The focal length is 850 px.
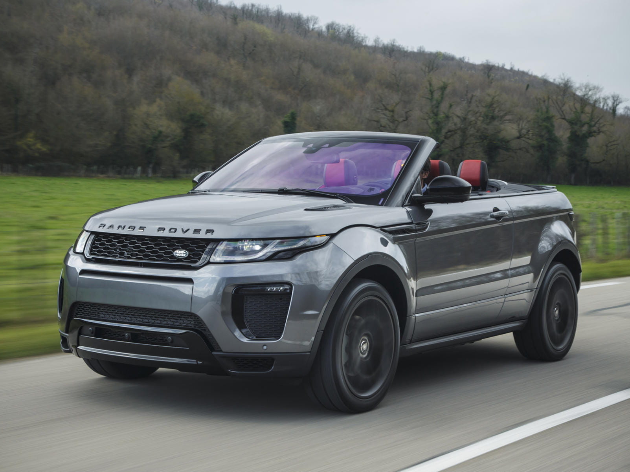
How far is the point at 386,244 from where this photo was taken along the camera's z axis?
16.3 ft

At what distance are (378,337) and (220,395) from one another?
106 centimetres

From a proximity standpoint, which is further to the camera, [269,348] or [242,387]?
[242,387]

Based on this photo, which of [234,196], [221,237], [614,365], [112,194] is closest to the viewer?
[221,237]

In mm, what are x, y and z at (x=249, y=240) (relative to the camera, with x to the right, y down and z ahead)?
(-340, 25, 4399)

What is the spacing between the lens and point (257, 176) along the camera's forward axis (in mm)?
5818

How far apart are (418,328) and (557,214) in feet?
7.61

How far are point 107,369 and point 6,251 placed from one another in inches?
233

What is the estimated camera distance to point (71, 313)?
4736 millimetres

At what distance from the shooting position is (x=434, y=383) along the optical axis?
5.83 metres

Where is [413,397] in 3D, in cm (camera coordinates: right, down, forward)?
(62, 102, 537)

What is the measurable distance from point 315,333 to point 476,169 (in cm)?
289

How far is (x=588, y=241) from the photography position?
19.9 metres

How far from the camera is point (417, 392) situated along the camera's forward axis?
5.52 metres

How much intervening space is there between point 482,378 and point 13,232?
5.88 metres

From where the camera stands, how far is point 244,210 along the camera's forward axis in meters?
4.74

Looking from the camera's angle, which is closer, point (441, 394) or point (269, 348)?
point (269, 348)

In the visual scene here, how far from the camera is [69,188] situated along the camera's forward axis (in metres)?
59.4

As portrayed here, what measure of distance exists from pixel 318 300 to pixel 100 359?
128cm

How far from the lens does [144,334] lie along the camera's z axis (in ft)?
14.7

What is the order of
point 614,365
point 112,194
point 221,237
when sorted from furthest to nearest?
point 112,194 → point 614,365 → point 221,237

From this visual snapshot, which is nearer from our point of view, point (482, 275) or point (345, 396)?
point (345, 396)

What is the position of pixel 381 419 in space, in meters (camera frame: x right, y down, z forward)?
(0.37, 1.03, 4.77)
